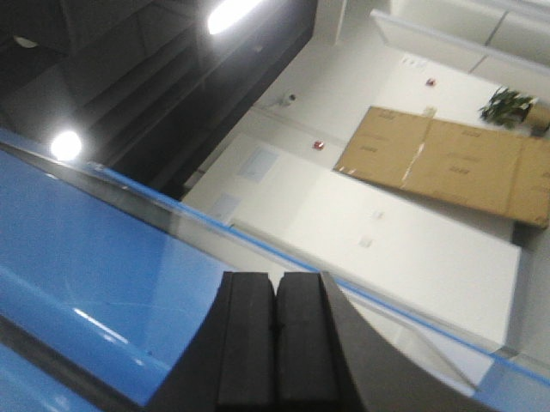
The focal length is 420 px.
closer: the spot at pixel <236, 289> or the spot at pixel <389, 393>: the spot at pixel <389, 393>
the spot at pixel <361, 334>–the spot at pixel <166, 384> distance: 40 mm
viewer distance to the spot at pixel <284, 287>: 110 mm
range to the spot at pixel <361, 334>: 90 mm
